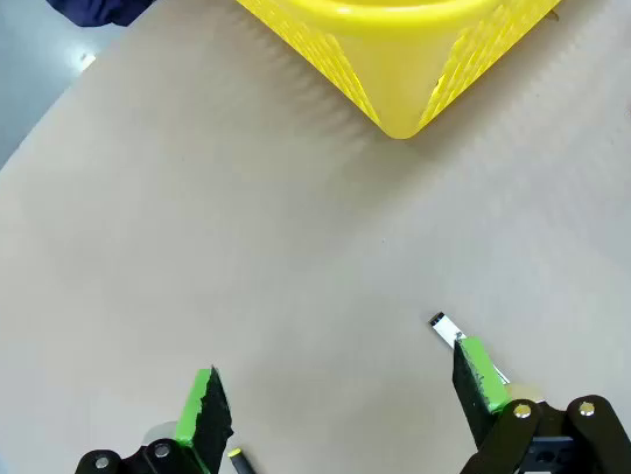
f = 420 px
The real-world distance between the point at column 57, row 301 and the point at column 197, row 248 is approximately 13.3 centimetres.
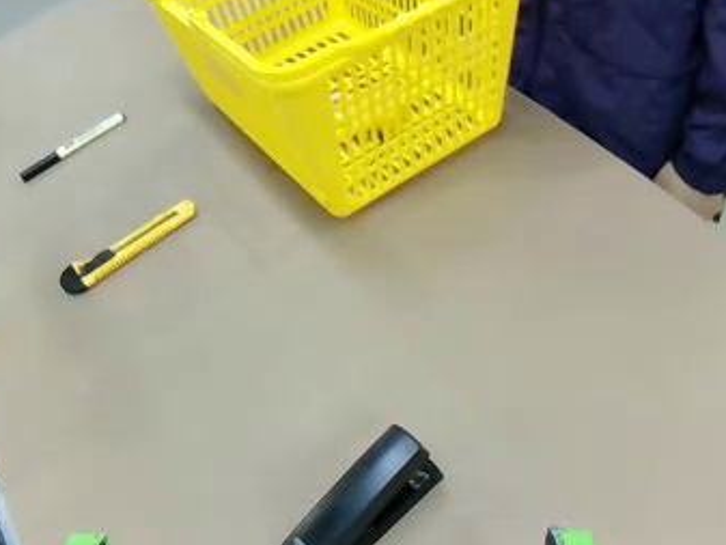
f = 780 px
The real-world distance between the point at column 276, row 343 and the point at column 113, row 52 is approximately 55.6 centimetres.
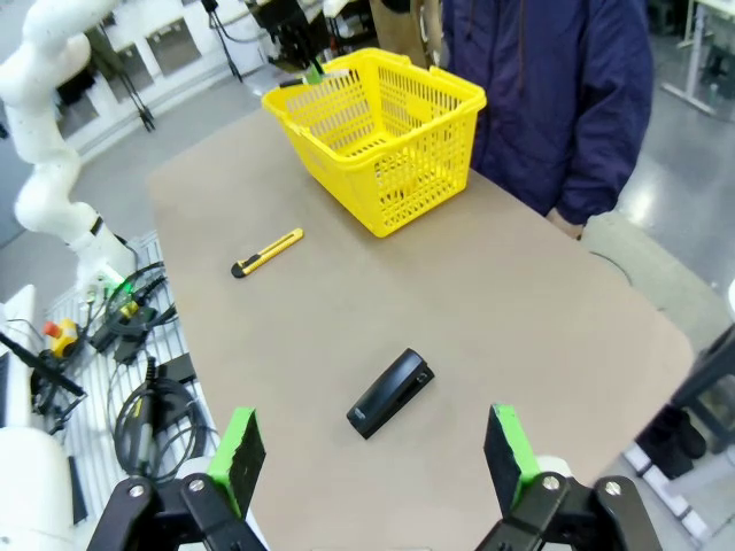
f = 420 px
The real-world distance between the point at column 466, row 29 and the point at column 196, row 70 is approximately 387.4 centimetres.
